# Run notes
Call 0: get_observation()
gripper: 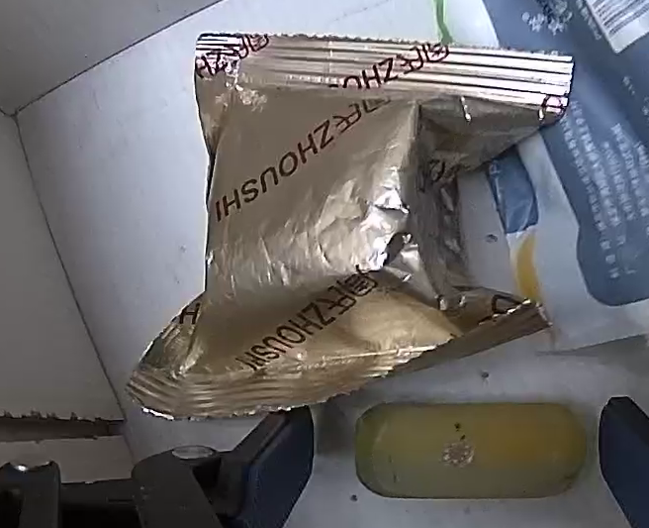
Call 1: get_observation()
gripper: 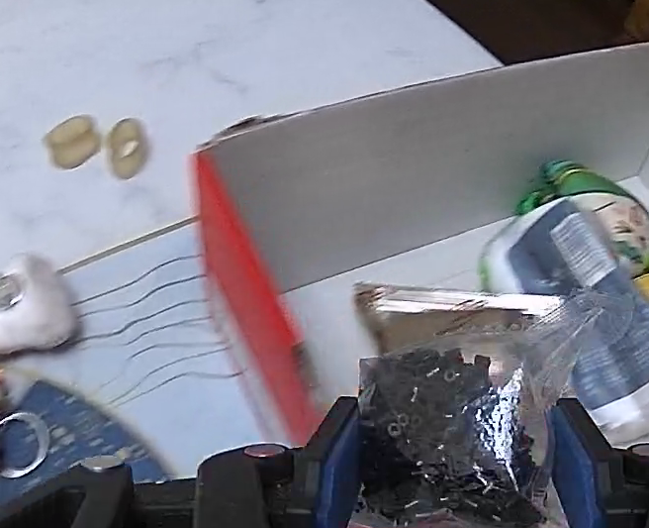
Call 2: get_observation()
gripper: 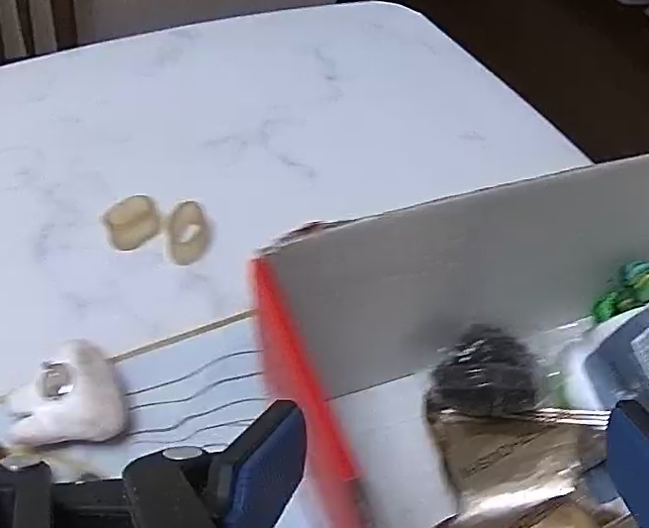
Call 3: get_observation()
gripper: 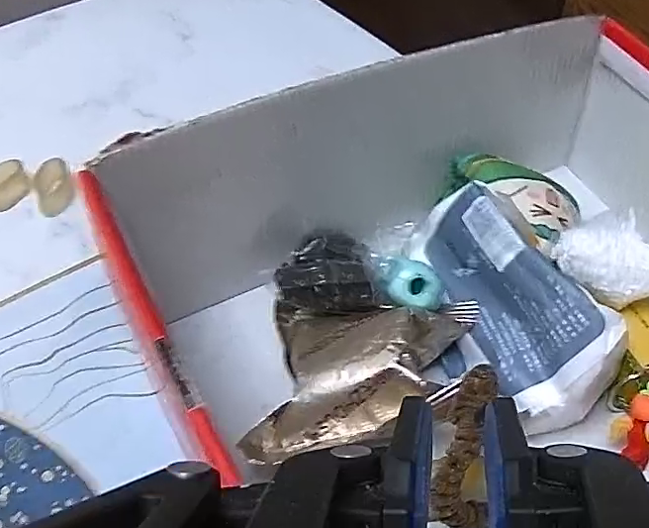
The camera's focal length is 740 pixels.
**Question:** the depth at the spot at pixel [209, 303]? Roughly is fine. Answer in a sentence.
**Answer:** The depth is 37 cm.

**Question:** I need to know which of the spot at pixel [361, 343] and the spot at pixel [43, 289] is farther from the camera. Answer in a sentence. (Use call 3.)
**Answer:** The spot at pixel [43, 289] is further.

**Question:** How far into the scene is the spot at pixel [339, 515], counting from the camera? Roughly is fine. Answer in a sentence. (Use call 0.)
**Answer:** The depth is 18 cm.

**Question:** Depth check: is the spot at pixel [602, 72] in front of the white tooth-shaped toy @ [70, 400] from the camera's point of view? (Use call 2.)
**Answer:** Nope

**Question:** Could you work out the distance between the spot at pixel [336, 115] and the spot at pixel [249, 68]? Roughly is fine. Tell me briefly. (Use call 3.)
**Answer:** Roughly 21 cm.

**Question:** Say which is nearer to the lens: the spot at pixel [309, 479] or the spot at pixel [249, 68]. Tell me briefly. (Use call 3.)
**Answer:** Should be the spot at pixel [309, 479].

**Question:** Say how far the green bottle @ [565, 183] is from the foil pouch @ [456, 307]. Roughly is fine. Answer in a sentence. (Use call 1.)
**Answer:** My estimate is 9 cm.

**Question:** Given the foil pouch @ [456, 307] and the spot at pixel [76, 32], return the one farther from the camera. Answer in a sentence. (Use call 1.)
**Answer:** The spot at pixel [76, 32] is more distant.

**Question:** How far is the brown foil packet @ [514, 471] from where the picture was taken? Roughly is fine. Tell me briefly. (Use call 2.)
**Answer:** About 28 cm.

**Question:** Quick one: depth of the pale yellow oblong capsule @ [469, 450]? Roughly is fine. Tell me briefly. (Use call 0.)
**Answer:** Roughly 16 cm from the viewpoint.

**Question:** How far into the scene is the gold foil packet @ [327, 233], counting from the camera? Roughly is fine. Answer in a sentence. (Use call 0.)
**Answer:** It's about 14 cm away.

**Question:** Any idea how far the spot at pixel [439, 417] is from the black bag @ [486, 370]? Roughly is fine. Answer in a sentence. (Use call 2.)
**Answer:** I'd say 3 cm.

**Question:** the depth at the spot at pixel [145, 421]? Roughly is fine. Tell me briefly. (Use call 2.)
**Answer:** About 34 cm from the camera.

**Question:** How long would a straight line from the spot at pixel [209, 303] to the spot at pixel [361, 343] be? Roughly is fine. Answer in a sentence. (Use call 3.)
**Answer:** I get 10 cm.

